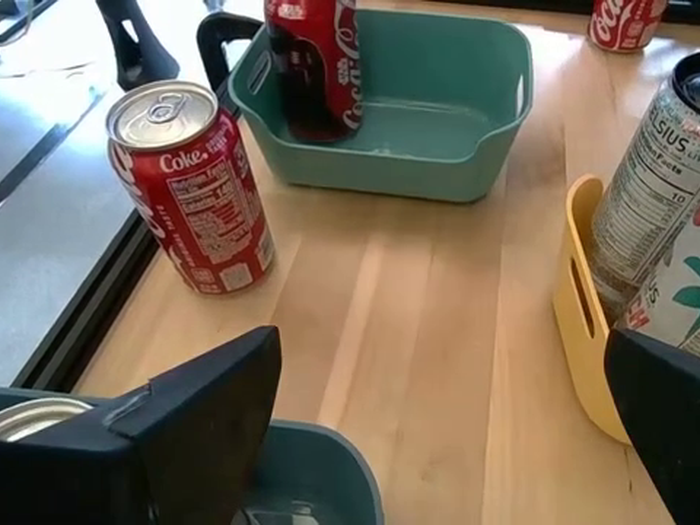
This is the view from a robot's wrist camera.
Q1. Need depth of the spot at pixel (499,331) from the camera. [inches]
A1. 11.5 inches

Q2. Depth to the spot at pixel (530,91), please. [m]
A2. 0.306 meters

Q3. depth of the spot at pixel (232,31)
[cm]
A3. 47.5 centimeters

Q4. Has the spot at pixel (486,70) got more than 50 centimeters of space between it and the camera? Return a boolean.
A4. false

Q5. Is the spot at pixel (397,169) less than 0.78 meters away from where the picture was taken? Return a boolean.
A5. true

